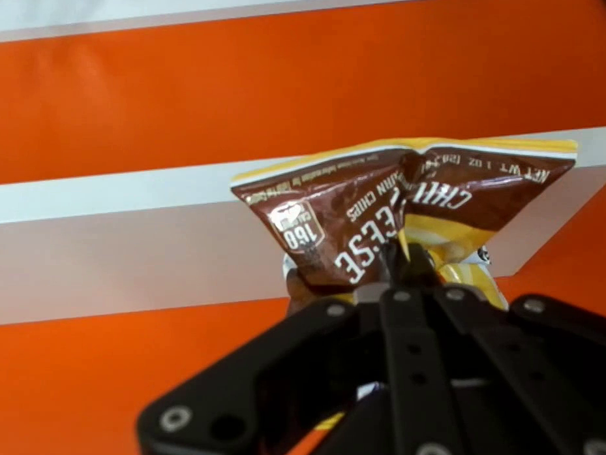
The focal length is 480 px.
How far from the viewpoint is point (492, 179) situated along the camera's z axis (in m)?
0.148

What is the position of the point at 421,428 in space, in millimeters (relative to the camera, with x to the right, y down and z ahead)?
(19, 31, 74)

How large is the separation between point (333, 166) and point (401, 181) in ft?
0.073

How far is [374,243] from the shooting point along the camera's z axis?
15.8 centimetres

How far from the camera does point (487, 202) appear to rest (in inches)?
5.97

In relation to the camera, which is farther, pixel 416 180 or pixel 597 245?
pixel 597 245

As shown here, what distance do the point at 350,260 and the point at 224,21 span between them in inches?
22.50

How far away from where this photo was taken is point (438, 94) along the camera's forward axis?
567 mm

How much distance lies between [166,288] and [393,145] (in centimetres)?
29.5

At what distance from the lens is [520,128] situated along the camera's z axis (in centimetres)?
53.9

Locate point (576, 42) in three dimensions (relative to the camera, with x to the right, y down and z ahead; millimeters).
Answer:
(341, -231, 582)

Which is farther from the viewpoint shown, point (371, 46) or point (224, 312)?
point (371, 46)

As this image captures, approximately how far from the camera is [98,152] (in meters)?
0.572

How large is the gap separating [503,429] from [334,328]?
0.043 m

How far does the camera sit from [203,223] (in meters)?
0.292

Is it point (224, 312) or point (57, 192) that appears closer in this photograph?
point (57, 192)

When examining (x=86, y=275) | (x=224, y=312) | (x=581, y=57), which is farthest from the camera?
(x=581, y=57)

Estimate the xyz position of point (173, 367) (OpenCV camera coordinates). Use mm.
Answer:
(-117, 127, 435)

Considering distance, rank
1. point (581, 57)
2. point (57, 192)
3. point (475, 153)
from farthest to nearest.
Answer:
point (581, 57)
point (57, 192)
point (475, 153)

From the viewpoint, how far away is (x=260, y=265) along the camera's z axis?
1.208 feet

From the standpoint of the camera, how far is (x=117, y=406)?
427mm

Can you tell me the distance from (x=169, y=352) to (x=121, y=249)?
6.19 inches

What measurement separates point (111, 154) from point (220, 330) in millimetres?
266
